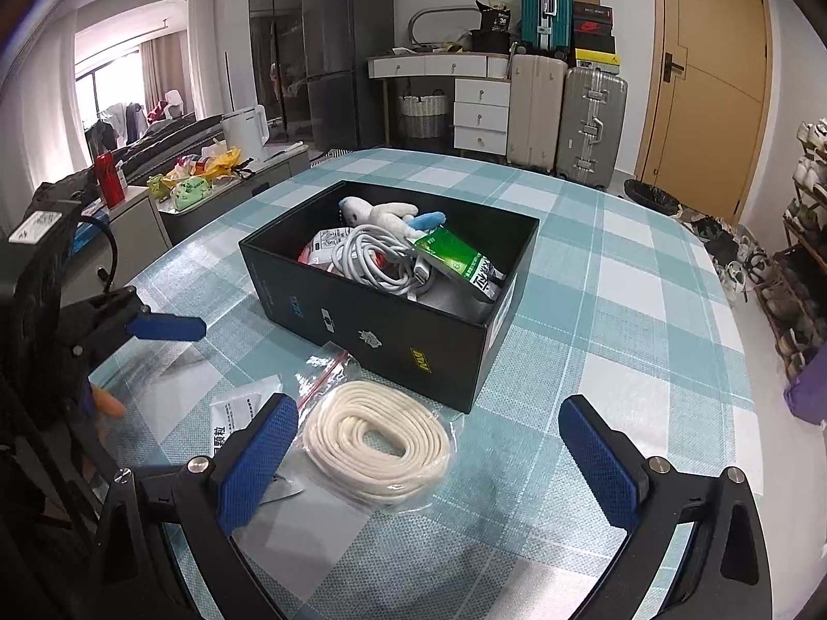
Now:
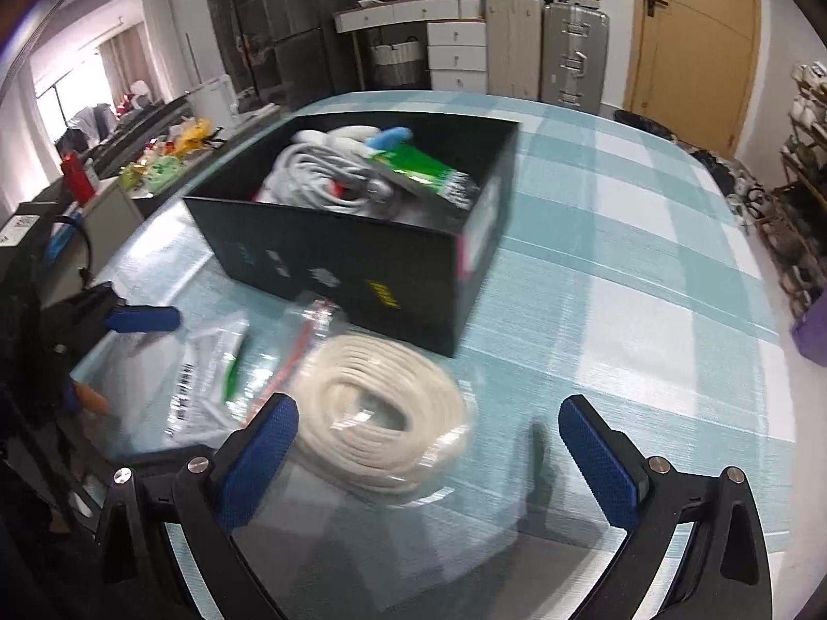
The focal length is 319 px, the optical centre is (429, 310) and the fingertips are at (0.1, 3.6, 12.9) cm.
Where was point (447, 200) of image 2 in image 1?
[477, 288]
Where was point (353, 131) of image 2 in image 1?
[396, 208]
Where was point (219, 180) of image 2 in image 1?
[271, 232]
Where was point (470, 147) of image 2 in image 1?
[496, 236]
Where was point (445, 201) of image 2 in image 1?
[475, 288]
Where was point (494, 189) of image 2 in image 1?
[514, 280]
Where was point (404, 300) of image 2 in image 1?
[435, 366]
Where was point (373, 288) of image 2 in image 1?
[414, 354]
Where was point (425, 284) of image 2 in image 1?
[457, 357]
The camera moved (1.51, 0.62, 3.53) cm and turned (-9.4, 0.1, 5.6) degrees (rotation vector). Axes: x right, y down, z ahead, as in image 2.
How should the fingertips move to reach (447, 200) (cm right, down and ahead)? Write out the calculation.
Match in image 1: (477, 288)
Lens distortion: too large to triangulate
Depth by eye ≈ 14.1 cm
Right of the camera = (x − centre x) × depth ÷ focal length = (447 − 429) × 14.1 ÷ 319 = 0.8 cm
Down from the camera = (y − centre y) × depth ÷ focal length = (200 − 310) × 14.1 ÷ 319 = -4.9 cm
From the fingertips = (right, down, depth) − fingertips = (0.8, -4.9, 14.1) − (0.1, 3.6, 12.9) = (0.7, -8.5, 1.2) cm
Between the fingers? no
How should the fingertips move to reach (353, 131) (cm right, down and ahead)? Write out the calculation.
Match in image 1: (396, 208)
Lens distortion: too large to triangulate
Depth by eye ≈ 17.9 cm
Right of the camera ≈ -4.9 cm
Down from the camera ≈ -11.6 cm
From the fingertips = (right, down, depth) − fingertips = (-4.9, -11.6, 17.9) − (0.1, 3.6, 12.9) = (-5.0, -15.2, 5.0) cm
Between the fingers? no
